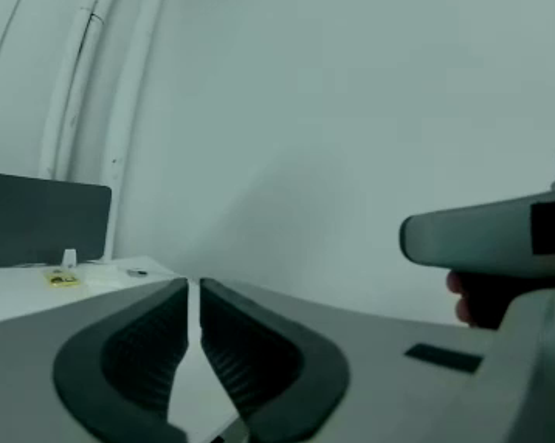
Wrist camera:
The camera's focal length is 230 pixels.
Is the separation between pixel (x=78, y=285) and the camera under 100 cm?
yes
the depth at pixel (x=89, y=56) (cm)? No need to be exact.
About 42 cm from the camera.
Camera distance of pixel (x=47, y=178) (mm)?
I'd estimate 407 mm.
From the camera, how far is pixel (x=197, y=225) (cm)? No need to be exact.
Depth: 79 cm.
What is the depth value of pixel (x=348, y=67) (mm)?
It's roughly 582 mm from the lens.
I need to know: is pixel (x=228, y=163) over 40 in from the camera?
no
